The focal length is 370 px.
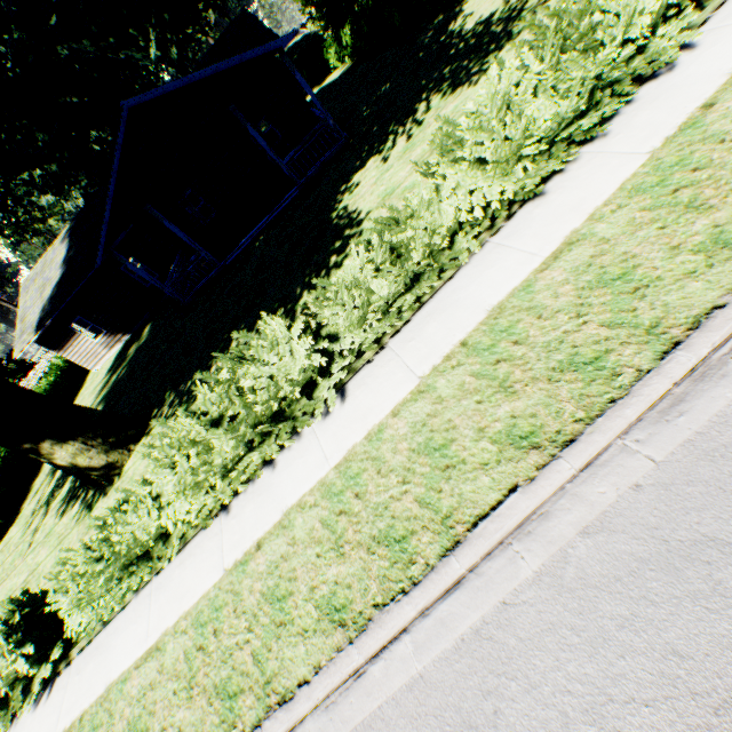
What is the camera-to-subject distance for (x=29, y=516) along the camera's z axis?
1443 centimetres

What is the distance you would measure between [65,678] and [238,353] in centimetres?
656

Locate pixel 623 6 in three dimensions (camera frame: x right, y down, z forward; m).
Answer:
(3.55, -4.94, 5.03)

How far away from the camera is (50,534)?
1154cm

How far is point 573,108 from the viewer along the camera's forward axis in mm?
5012

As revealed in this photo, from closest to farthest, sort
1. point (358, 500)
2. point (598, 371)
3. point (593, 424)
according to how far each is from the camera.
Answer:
point (593, 424) → point (598, 371) → point (358, 500)

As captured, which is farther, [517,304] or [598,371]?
[517,304]

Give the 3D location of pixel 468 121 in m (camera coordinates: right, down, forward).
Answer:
(1.63, -3.88, 5.82)

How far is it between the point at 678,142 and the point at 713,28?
93.0 inches

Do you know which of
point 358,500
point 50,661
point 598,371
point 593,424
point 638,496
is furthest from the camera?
point 50,661

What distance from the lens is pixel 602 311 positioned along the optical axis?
383 cm

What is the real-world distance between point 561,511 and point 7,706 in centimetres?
1019

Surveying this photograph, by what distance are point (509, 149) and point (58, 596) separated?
10.5 m

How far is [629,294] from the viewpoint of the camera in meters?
3.74

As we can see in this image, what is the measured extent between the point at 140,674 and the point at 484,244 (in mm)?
8137

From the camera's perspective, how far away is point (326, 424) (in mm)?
5695

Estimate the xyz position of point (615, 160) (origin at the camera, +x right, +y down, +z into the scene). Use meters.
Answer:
(3.32, -2.73, 4.86)

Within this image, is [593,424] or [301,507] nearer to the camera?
[593,424]

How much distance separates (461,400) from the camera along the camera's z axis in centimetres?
434

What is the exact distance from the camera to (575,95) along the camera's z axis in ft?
17.4

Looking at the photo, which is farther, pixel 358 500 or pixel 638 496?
pixel 358 500

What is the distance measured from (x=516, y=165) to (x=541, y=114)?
68 centimetres

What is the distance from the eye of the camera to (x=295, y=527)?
492cm
